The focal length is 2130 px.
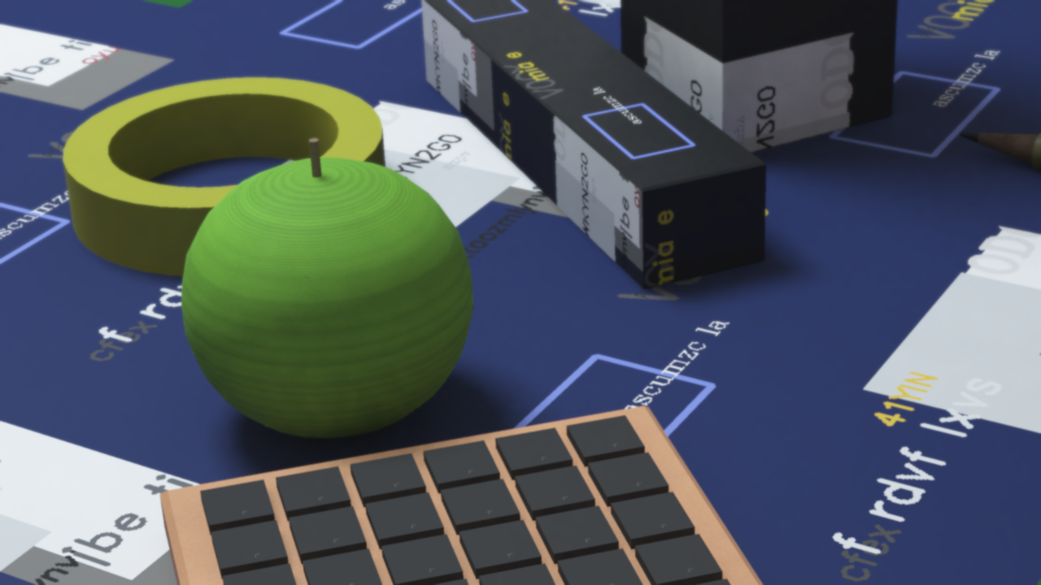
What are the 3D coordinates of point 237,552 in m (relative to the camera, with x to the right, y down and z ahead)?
(-0.067, 0.062, 0.507)

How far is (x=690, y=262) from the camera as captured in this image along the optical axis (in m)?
0.653

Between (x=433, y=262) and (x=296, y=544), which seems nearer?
(x=296, y=544)

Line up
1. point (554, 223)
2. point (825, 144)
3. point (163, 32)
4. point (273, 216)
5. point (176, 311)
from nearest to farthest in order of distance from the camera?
1. point (273, 216)
2. point (176, 311)
3. point (554, 223)
4. point (825, 144)
5. point (163, 32)

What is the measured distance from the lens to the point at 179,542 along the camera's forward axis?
0.517 meters

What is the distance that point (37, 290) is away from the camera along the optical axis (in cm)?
66.6

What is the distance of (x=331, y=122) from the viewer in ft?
2.364

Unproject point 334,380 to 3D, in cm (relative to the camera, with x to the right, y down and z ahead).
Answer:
(-4.7, 2.3, 54.5)

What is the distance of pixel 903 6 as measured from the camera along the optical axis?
2.807ft

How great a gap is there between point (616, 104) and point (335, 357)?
0.608 ft

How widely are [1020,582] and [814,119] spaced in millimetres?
265

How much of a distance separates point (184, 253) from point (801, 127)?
0.724 feet

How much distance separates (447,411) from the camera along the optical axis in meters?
0.592

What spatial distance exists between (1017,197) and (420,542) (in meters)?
0.281

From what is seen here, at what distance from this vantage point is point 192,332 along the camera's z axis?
561 mm

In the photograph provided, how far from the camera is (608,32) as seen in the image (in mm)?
843

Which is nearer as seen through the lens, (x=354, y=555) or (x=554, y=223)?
(x=354, y=555)
